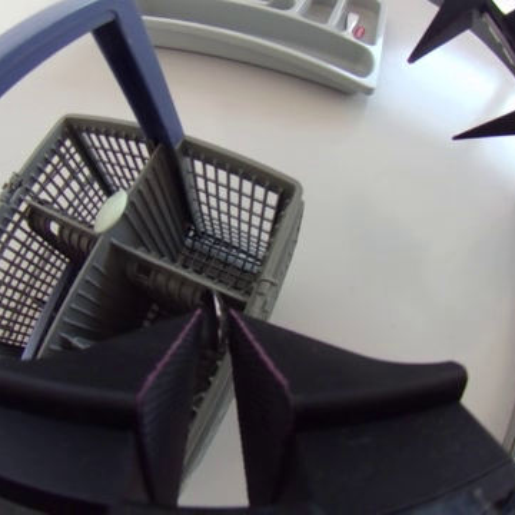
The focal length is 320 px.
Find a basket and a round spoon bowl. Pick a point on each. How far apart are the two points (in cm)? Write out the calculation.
Basket: pixel (200, 215), depth: about 21.5 cm
Round spoon bowl: pixel (115, 213), depth: about 14.7 cm
Offset across the image: about 3.8 cm
Depth offset = 21.5 - 14.7 = 6.8 cm
Total distance = sqrt(offset across the image^2 + depth offset^2) = sqrt(3.8^2 + 6.8^2) = 7.8 cm
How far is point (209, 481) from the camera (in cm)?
18.7
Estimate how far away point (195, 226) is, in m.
0.23
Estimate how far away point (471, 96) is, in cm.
32.6
